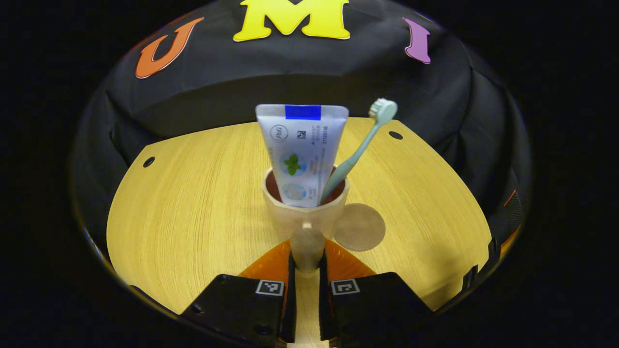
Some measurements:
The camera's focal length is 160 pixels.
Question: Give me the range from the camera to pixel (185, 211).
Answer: I'd estimate 24.5 centimeters.

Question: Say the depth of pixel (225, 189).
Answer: 29.2 centimeters or so.

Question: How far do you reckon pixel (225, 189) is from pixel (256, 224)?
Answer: Just about 11.4 centimeters.

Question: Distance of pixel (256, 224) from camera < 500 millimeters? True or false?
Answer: true

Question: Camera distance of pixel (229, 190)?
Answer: Approximately 29.2 centimeters.

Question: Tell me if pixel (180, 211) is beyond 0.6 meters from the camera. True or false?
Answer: false

